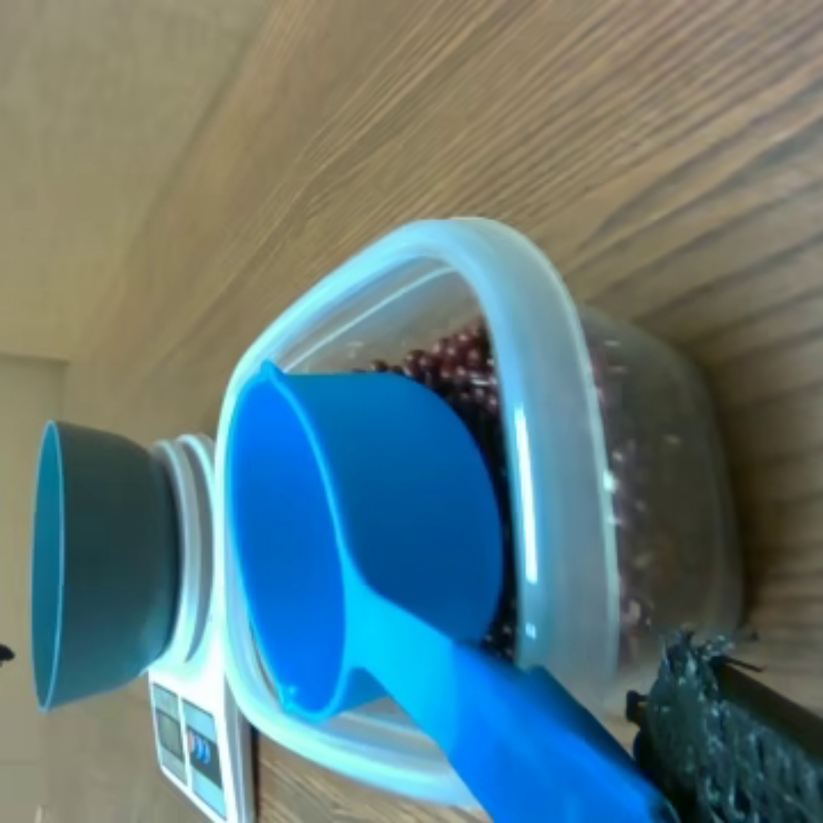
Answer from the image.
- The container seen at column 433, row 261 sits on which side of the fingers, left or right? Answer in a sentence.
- With respect to the fingers, the container seen at column 433, row 261 is located on the right.
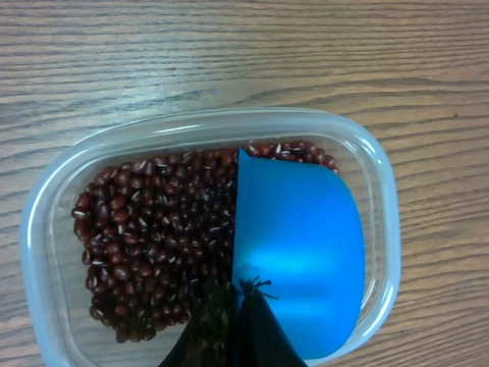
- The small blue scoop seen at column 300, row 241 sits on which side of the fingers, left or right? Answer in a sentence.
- With respect to the fingers, the small blue scoop seen at column 300, row 241 is located on the right.
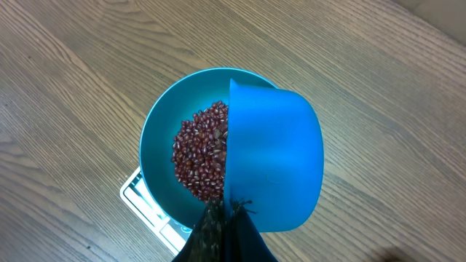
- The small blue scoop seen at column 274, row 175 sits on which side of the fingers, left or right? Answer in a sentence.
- With respect to the fingers, the small blue scoop seen at column 274, row 175 is located on the right.
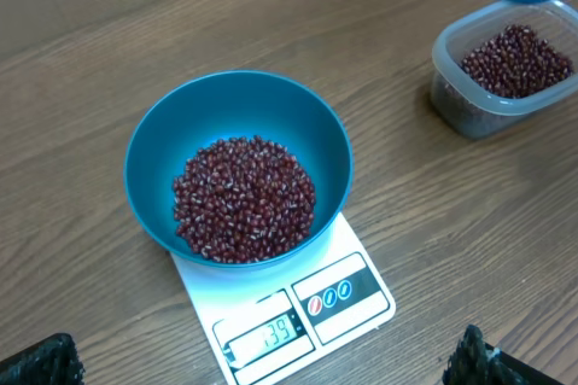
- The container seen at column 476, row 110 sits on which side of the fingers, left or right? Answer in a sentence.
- With respect to the fingers, the container seen at column 476, row 110 is located on the right.
